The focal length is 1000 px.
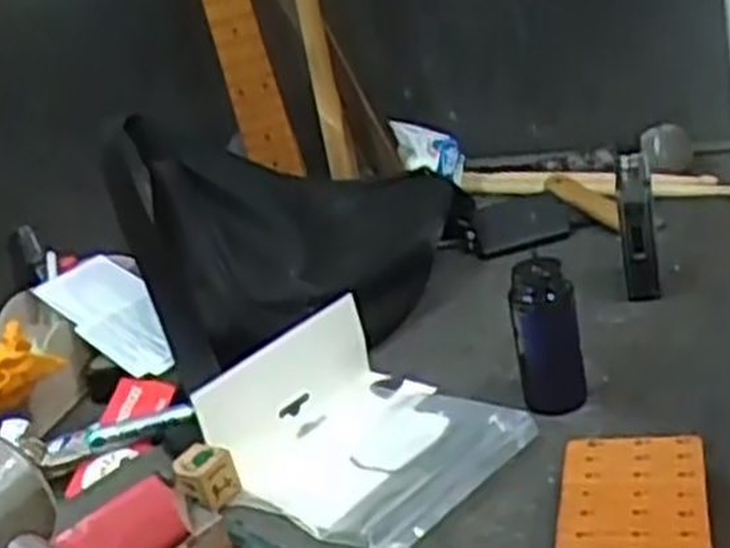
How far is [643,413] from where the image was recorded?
63.7 centimetres

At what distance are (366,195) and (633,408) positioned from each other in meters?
0.326

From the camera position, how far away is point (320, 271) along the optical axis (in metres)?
0.792

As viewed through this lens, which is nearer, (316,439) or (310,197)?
(316,439)

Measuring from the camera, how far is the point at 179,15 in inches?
44.19

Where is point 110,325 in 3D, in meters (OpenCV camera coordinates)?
(-0.205, 0.041, 0.804)

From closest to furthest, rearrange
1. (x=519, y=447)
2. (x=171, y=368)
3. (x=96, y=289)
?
1. (x=519, y=447)
2. (x=171, y=368)
3. (x=96, y=289)

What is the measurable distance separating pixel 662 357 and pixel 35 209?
0.575 meters

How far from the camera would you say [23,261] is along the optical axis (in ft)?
2.878

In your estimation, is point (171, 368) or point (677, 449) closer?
point (677, 449)

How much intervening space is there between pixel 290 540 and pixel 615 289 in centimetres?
37.2

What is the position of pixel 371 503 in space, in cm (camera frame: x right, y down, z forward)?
(0.4, 13.3, 58.4)

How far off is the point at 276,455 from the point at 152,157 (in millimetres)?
255

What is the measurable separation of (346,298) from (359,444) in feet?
0.340

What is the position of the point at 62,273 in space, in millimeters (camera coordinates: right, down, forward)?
(-260, -1, 860)

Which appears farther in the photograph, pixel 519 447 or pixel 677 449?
pixel 519 447

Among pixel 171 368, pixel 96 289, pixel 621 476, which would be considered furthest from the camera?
pixel 96 289

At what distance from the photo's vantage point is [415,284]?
831 mm

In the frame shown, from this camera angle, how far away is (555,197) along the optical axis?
3.212ft

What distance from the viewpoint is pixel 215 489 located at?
62.2 centimetres

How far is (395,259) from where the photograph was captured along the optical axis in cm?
83.4

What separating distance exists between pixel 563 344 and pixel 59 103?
21.85 inches

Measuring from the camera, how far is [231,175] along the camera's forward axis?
796 mm
